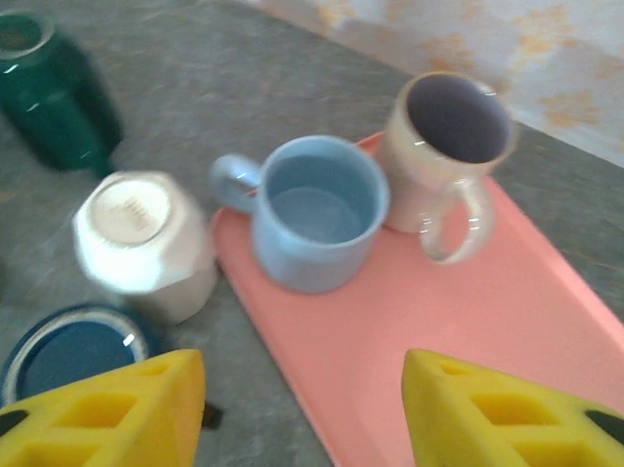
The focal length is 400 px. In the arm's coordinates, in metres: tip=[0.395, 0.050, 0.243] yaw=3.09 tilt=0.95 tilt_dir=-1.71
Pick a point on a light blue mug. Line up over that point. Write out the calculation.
Light blue mug: pixel (316, 216)
Going straight down, the gripper lands at: (266, 412)
Offset right in the picture ≈ 0.037 m
Offset up in the picture ≈ 0.157 m
Picture right, in the arm's axes = (cos(yaw), sin(yaw)) = (cos(3.09), sin(3.09)) = (-0.999, 0.052)
Picture up, in the arm's axes = (-sin(yaw), cos(yaw)) = (-0.052, -0.999)
Move = offset right · picture right + offset up · picture up = 0.037 · (-0.999, 0.052) + 0.157 · (-0.052, -0.999) = (-0.045, -0.155) m
Target = tip + move = (0.395, 0.050) + (-0.045, -0.155) = (0.350, -0.105) m
Distance to move = √((-0.045)² + (-0.155)²) = 0.161 m
Lined up before the move (within 0.02 m)? 0.161 ≥ 0.02, so no
